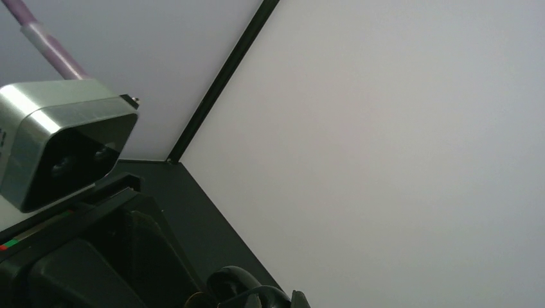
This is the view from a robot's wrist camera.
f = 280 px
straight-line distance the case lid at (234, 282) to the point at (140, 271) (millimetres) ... 47
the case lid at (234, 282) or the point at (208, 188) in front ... case lid at (234, 282)
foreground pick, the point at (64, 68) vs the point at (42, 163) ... point at (42, 163)
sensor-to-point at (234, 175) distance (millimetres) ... 855
